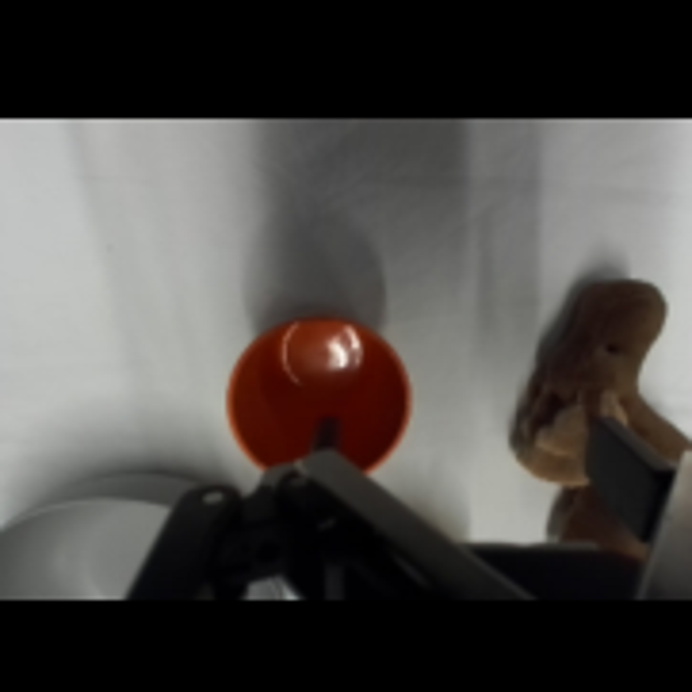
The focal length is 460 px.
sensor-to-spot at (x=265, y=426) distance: 23 centimeters
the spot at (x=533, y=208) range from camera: 26 centimeters
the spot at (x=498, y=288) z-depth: 27 centimeters
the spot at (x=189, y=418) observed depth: 28 centimeters
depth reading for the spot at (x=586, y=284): 27 centimeters
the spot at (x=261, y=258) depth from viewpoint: 26 centimeters
